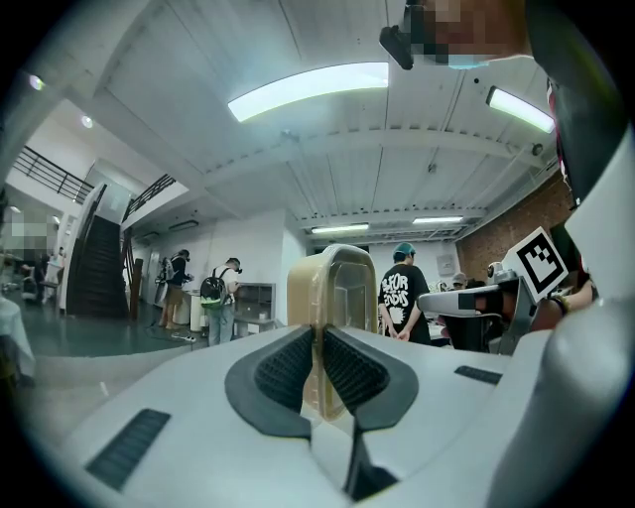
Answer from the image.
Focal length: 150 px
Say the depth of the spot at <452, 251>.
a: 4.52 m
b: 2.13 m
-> a
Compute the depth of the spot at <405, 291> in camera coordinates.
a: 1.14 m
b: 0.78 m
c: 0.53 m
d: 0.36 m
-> a
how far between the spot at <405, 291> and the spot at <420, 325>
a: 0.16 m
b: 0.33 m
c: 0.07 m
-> b
